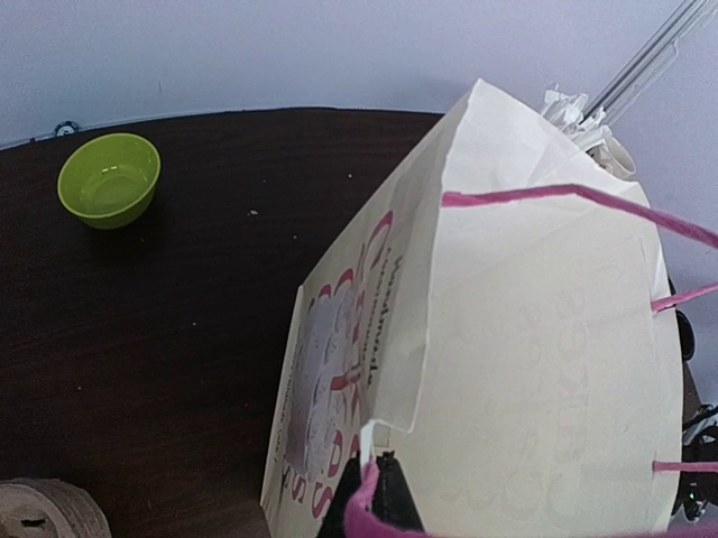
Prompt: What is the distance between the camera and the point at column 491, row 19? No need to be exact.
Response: about 45 cm

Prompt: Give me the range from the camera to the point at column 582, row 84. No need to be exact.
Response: about 64 cm

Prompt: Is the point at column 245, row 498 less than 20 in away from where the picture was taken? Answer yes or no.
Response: yes

